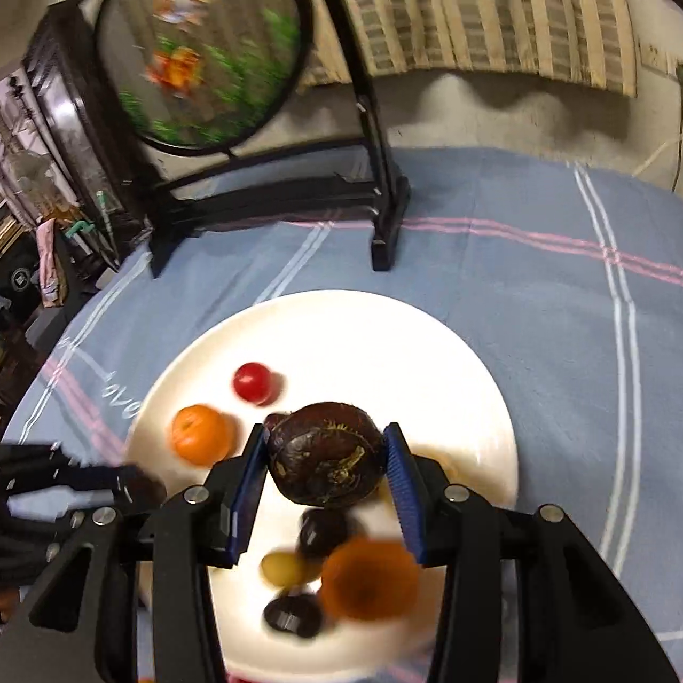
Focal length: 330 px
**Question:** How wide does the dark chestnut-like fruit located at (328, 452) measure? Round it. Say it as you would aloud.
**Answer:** Four centimetres

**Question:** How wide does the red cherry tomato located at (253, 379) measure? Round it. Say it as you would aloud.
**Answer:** Three centimetres

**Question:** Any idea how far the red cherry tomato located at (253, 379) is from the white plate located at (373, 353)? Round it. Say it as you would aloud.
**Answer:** Eight centimetres

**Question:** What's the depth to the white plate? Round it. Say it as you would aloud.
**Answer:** Twenty-two centimetres

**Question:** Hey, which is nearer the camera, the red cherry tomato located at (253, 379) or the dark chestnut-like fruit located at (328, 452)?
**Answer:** The dark chestnut-like fruit

